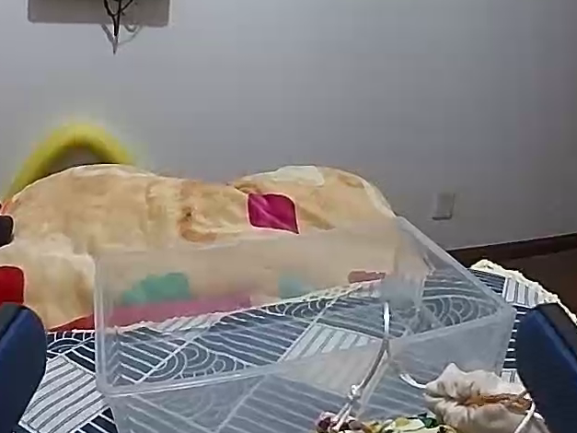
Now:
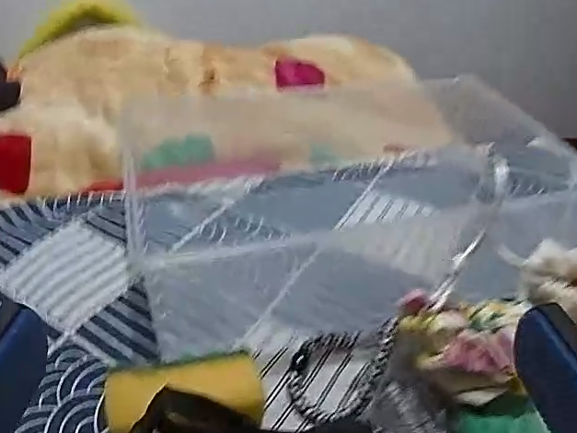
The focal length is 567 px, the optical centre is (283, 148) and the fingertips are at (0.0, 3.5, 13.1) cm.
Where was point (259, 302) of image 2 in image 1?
[210, 423]
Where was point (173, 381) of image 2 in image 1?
out of view
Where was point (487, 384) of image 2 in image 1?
out of view
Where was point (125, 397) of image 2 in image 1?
out of view
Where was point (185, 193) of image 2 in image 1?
[153, 331]
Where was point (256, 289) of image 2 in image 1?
[209, 412]
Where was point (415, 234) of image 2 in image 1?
[351, 362]
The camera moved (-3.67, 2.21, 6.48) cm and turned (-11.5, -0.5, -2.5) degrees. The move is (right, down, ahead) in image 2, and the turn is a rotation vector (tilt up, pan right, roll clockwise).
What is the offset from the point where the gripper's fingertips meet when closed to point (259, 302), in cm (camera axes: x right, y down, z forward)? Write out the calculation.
In image 1: (210, 423)
Lens distortion: too large to triangulate
Depth ≈ 24.8 cm
Right of the camera ≈ -1.1 cm
Down from the camera ≈ 6.9 cm
From the fingertips = (right, down, depth) − fingertips = (-1.1, 6.9, 24.8) − (0.0, 3.5, 13.1) = (-1.1, 3.4, 11.7) cm
Would the fingertips close on that exact spot? no
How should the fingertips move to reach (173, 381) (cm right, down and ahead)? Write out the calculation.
In image 1: out of view, so can't triangulate
Depth ≈ 20.7 cm
Right of the camera ≈ -4.3 cm
Down from the camera ≈ 9.2 cm
From the fingertips = (right, down, depth) − fingertips = (-4.3, 9.2, 20.7) − (0.0, 3.5, 13.1) = (-4.3, 5.7, 7.6) cm
Would the fingertips close on that exact spot? no
